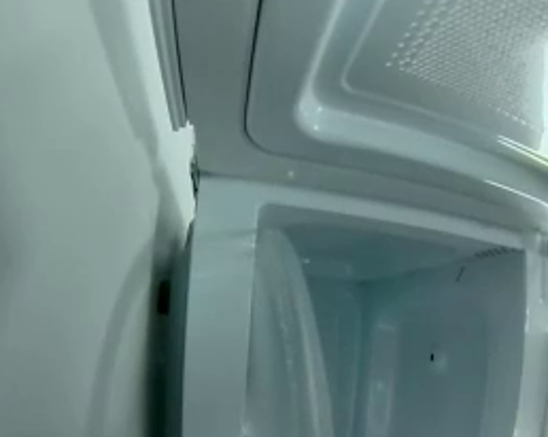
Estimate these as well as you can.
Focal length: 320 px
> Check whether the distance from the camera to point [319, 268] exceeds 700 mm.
No
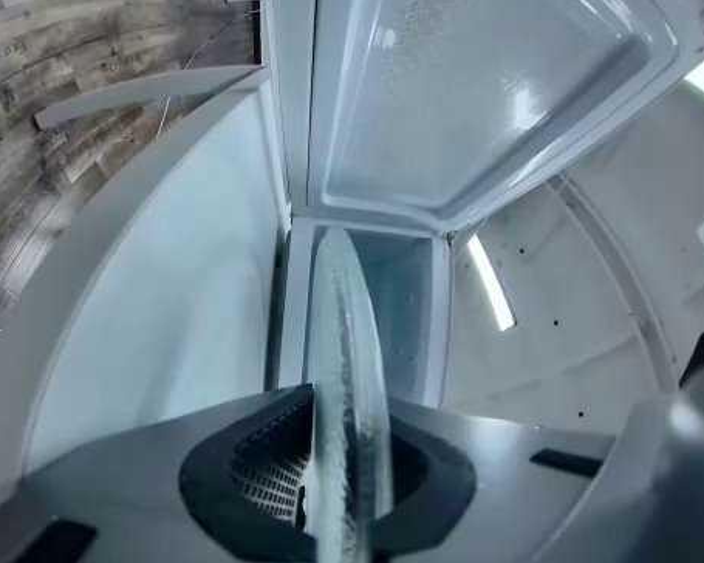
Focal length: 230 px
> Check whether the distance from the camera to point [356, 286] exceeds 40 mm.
Yes
